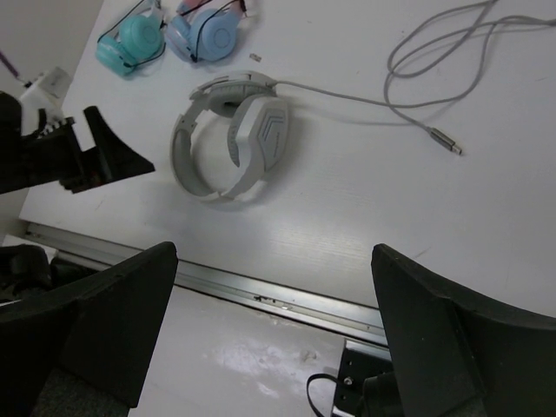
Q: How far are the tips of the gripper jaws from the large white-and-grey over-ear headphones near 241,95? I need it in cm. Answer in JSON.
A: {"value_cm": 40.0}
